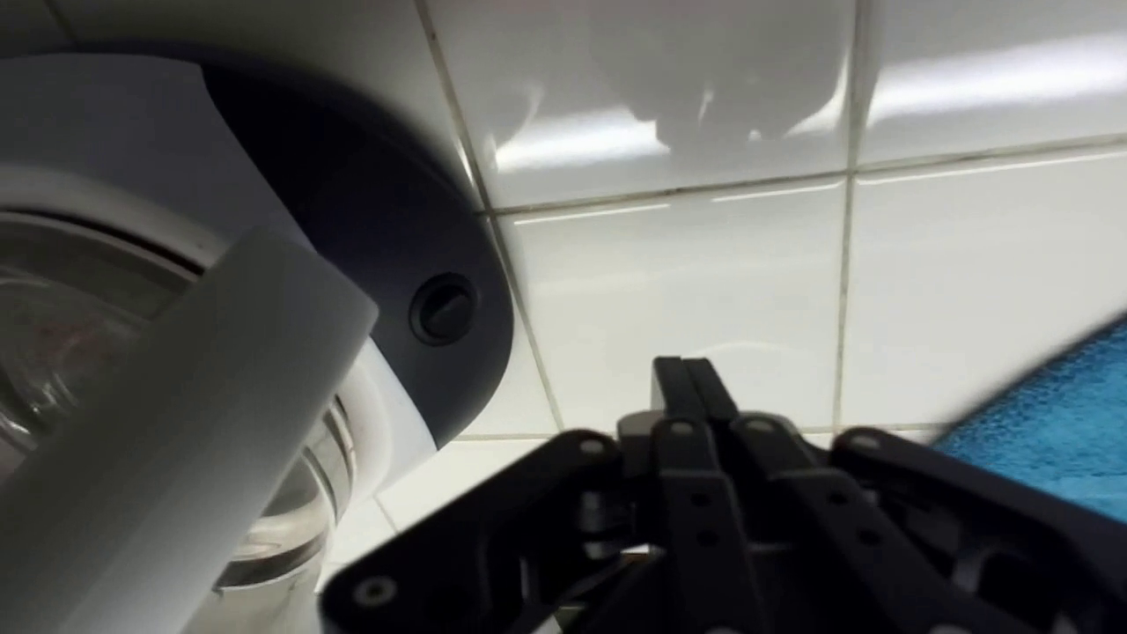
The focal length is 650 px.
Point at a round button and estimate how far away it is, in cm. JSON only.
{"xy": [443, 307], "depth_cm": 20.2}
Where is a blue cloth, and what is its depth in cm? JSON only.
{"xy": [1057, 432], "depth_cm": 22.2}
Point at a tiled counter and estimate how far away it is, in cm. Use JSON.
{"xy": [679, 272], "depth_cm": 21.9}
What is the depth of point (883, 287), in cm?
21.1
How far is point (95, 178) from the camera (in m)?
0.159
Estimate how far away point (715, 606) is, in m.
0.074
